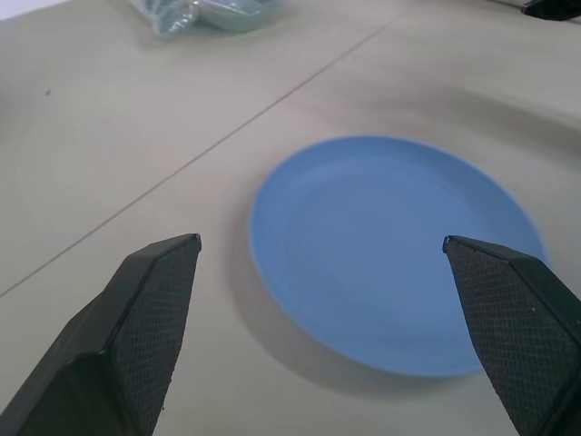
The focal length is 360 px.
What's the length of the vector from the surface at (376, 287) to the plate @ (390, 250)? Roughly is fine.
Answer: 33 millimeters.
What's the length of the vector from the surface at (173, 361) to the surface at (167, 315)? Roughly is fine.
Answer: 11 millimeters.
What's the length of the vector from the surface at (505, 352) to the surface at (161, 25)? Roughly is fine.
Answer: 488 millimeters.
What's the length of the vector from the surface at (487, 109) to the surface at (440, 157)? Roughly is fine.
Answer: 145 millimeters.
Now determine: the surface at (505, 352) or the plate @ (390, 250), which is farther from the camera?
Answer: The plate @ (390, 250).
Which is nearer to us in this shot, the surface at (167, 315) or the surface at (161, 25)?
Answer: The surface at (167, 315).
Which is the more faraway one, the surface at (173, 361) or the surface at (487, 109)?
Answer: The surface at (487, 109).
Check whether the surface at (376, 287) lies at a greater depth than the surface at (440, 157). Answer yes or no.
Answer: No.
